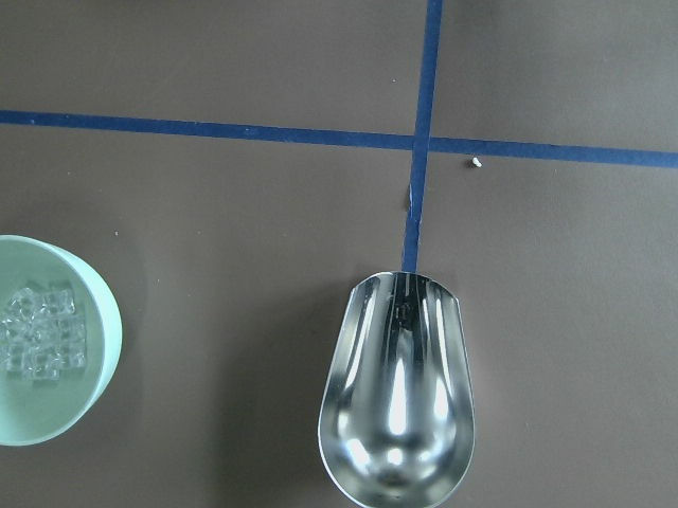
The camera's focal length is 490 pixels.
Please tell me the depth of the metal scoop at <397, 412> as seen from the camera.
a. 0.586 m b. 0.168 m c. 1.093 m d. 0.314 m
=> d
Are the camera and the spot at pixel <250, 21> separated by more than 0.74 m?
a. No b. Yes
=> a
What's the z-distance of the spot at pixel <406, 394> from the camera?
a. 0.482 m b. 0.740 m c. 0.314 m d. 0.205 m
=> c
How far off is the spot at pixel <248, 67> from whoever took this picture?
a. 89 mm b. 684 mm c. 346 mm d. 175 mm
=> c
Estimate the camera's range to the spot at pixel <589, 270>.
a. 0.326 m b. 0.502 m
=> a
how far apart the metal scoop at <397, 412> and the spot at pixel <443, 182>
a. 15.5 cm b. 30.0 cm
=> a
